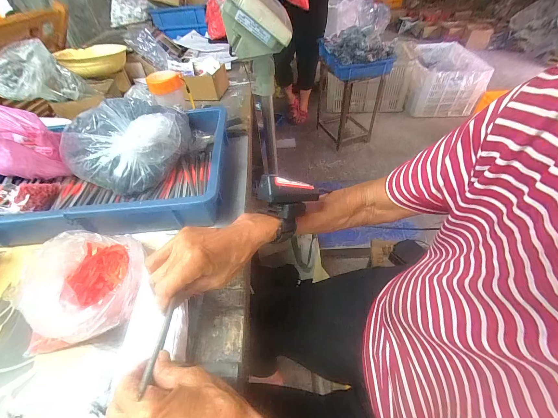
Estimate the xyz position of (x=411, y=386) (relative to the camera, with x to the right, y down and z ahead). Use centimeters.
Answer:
(14.0, 18.8, 26.6)

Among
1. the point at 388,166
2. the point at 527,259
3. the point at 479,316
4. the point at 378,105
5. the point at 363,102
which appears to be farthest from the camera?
the point at 363,102

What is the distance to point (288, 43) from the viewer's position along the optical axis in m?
0.541

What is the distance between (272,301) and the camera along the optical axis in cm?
48.6

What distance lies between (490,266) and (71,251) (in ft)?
1.506

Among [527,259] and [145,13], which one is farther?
[145,13]

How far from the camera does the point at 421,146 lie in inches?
66.82

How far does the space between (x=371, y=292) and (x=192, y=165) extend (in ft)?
1.295

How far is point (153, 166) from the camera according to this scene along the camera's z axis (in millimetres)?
386

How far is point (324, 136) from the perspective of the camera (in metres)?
1.697

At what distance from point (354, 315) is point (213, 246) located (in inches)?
12.99

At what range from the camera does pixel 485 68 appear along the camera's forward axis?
4.943 ft

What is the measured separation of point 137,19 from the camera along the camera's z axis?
1.182 m

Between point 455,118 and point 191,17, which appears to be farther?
point 455,118

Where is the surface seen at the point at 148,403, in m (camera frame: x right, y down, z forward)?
(-0.089, 0.133, 0.173)

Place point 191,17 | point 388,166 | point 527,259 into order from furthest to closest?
point 388,166 → point 191,17 → point 527,259

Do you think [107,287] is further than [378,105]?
No

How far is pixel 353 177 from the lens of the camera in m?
1.479

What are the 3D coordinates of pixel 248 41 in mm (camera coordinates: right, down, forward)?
(-70, -380, 573)

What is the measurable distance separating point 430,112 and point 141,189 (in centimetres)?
191.9

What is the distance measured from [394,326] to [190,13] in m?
1.473

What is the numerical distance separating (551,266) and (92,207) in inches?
19.32

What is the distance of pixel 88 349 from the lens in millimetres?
311
